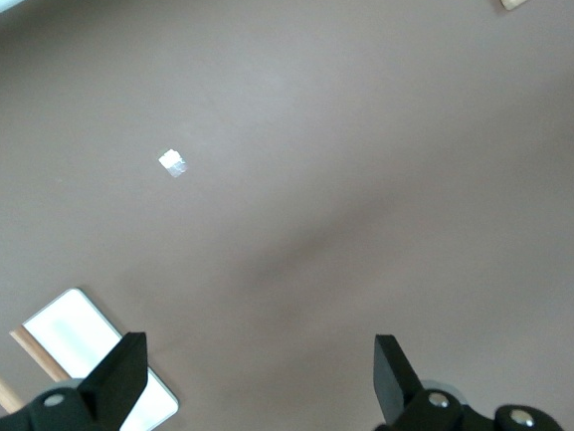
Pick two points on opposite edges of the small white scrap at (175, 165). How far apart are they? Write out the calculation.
Physical span: about 3.6 cm
Opposite edges: (165, 153), (182, 173)
Span in pixels = sqrt((182 - 165)^2 + (173 - 153)^2) = 26 px
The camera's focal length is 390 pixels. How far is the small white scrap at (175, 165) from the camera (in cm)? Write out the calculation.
Depth = focal length * physical span / span in pixels = 390 * 3.6 / 26 = 54.0 cm
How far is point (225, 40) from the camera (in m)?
0.523
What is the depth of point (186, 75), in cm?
52.6
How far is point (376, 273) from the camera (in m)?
0.577
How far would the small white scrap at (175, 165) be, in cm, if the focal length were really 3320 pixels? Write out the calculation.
Depth = focal length * physical span / span in pixels = 3320 * 3.6 / 26 = 459.7 cm
